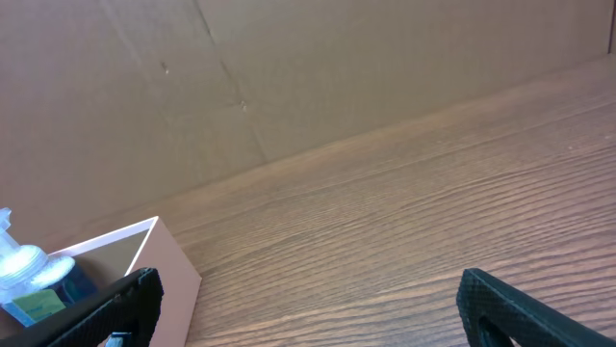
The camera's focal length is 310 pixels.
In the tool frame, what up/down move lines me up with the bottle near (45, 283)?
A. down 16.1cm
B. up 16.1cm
A
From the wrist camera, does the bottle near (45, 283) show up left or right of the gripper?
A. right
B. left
B
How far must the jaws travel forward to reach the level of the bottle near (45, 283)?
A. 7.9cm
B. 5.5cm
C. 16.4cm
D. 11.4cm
C
